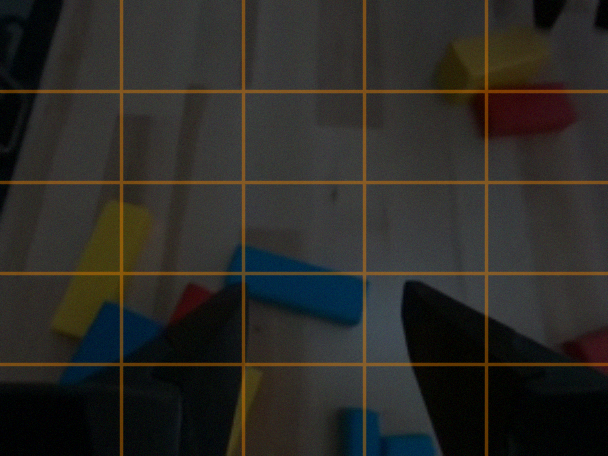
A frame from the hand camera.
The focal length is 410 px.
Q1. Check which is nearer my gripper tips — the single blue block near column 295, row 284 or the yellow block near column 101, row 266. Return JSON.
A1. {"value": "single blue block"}

